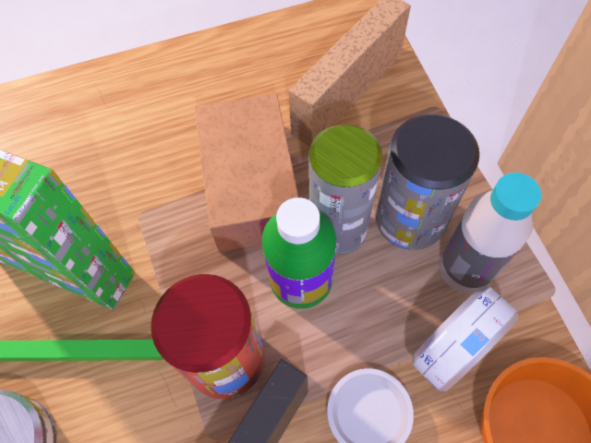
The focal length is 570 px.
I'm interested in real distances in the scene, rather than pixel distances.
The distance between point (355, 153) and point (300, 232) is 7.0 centimeters.
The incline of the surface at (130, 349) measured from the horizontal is 0 degrees.
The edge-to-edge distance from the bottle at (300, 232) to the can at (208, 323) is 3.5 centimeters.
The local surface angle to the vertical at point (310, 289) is 0 degrees.
